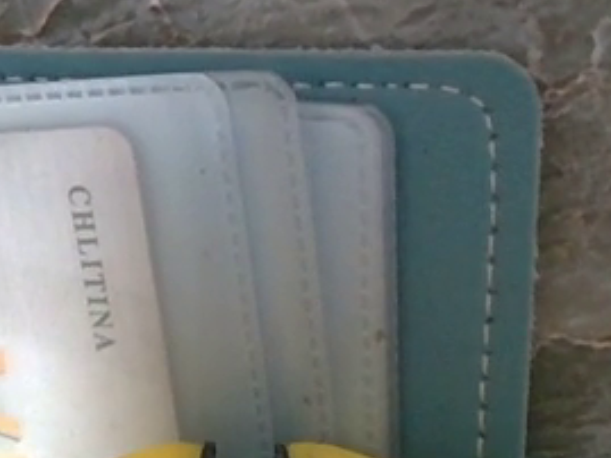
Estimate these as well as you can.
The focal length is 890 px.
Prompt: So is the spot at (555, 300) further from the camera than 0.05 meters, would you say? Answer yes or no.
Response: Yes

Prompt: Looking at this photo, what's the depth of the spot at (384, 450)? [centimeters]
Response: Approximately 9.0 centimeters.

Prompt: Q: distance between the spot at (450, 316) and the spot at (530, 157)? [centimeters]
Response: 1.7 centimeters

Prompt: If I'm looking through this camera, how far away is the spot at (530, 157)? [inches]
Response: 3.1 inches or so.

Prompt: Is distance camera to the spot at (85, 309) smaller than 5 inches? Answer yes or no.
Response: Yes

